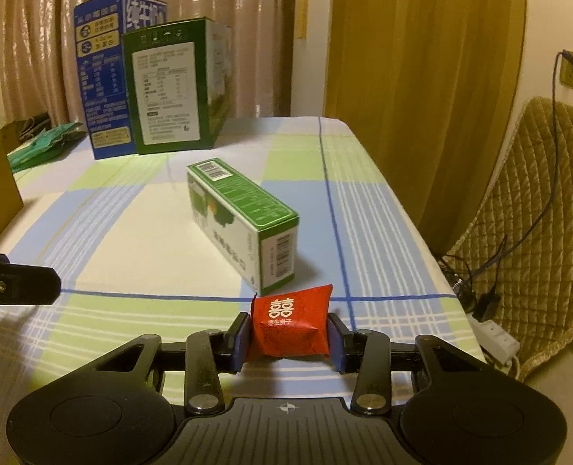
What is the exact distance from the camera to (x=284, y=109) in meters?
1.298

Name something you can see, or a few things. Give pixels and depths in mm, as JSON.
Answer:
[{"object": "red packet", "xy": [290, 323], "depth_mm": 130}]

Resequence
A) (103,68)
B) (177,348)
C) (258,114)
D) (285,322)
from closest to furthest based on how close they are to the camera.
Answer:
(177,348), (285,322), (103,68), (258,114)

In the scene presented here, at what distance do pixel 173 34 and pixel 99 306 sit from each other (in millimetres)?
345

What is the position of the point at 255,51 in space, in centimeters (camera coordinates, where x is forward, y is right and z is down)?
(111.2, -13.8, -83.2)

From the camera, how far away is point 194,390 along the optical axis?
59 millimetres

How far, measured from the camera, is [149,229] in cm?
25.3

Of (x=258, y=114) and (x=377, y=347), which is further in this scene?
(x=258, y=114)

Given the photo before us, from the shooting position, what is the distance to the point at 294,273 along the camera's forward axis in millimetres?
203

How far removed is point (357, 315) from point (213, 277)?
0.108 m

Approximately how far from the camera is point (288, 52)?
1142 millimetres

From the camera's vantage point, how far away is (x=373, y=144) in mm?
596

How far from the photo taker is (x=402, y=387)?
0.128m

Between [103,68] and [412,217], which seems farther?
[412,217]

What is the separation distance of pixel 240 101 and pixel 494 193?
114.4 cm

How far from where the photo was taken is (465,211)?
2.365ft

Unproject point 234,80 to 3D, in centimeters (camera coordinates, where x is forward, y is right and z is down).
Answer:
(120.5, -24.4, -72.6)

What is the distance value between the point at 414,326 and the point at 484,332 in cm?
45.5
